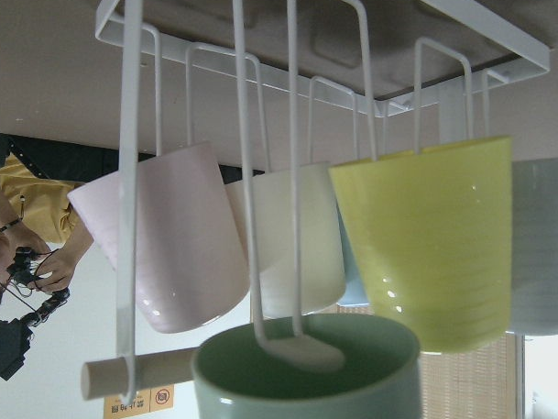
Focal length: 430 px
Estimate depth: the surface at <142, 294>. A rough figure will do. 204 mm
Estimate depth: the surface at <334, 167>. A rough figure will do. 181 mm
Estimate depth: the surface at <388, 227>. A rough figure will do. 166 mm
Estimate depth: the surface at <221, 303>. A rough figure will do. 217 mm
